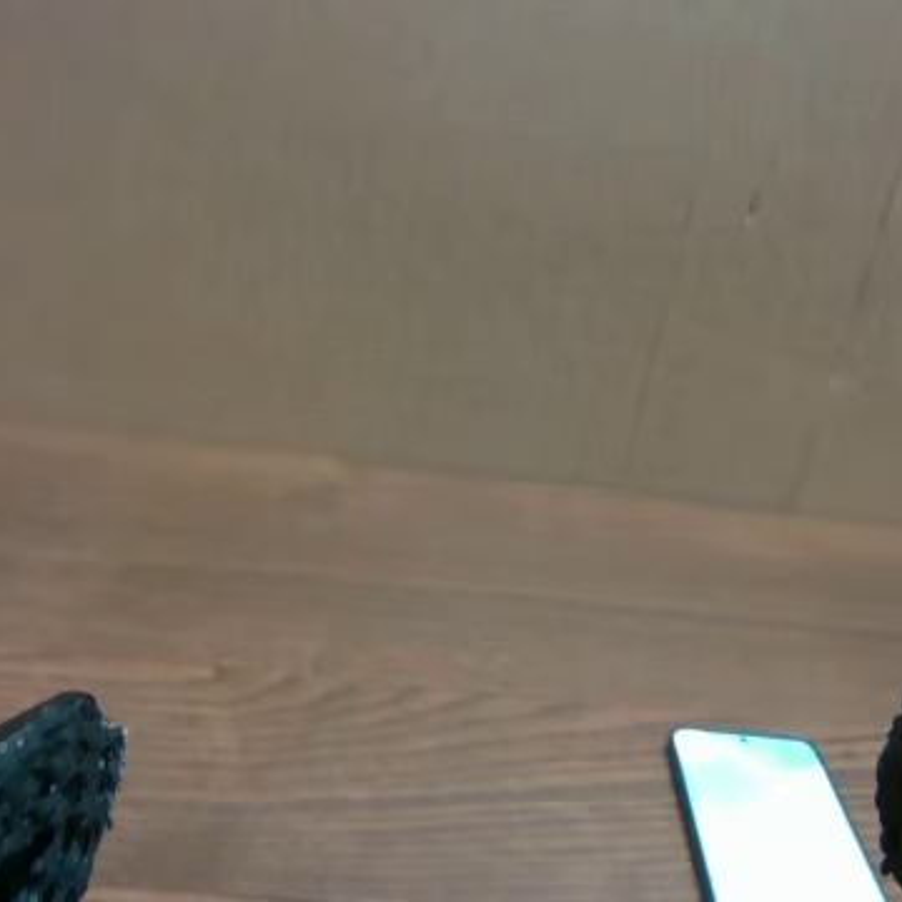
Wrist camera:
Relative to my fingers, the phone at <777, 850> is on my right.
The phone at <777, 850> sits 342 mm from the camera.
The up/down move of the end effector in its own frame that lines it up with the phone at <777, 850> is 229 mm down.
